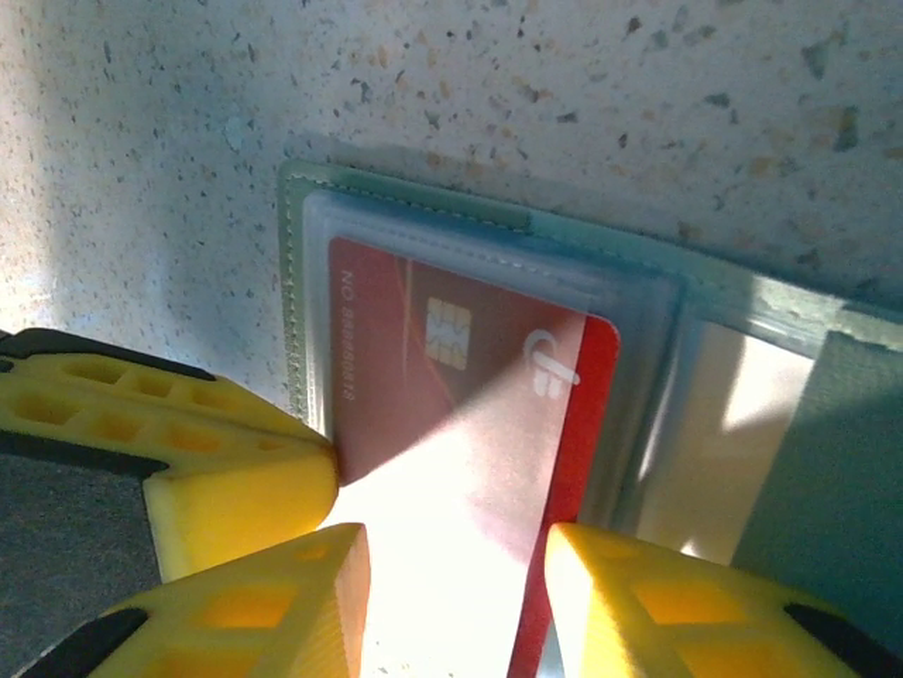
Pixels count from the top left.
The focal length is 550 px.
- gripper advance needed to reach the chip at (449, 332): 16 mm
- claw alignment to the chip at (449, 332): left 2 mm, up 33 mm
